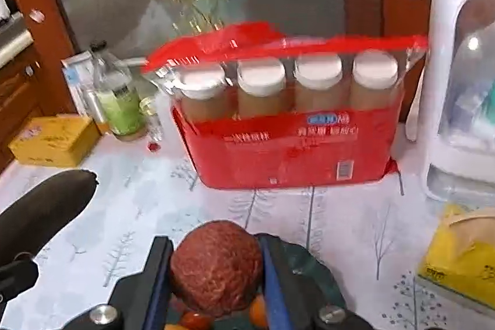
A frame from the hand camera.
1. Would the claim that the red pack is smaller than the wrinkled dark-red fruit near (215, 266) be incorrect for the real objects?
Yes.
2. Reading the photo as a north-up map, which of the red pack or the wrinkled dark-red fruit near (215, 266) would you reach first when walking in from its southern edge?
The wrinkled dark-red fruit.
